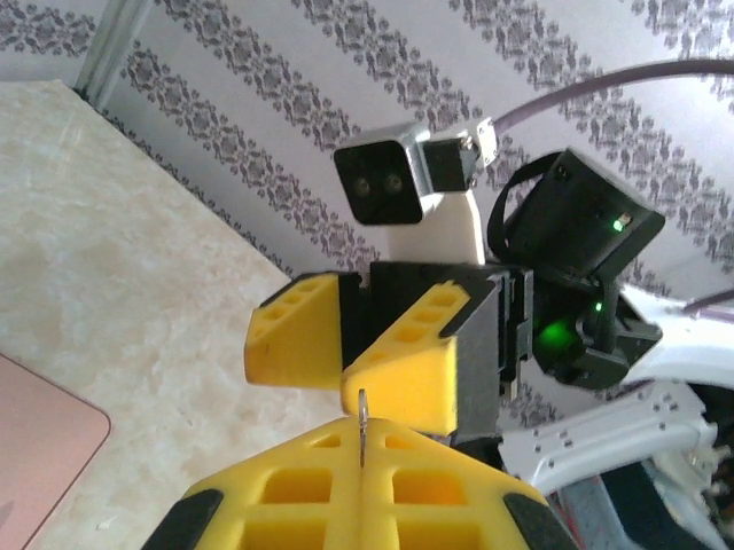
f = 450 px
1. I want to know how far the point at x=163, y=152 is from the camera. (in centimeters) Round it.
78 cm
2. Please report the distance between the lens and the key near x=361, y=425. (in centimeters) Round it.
9 cm
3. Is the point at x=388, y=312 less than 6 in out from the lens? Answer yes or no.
no
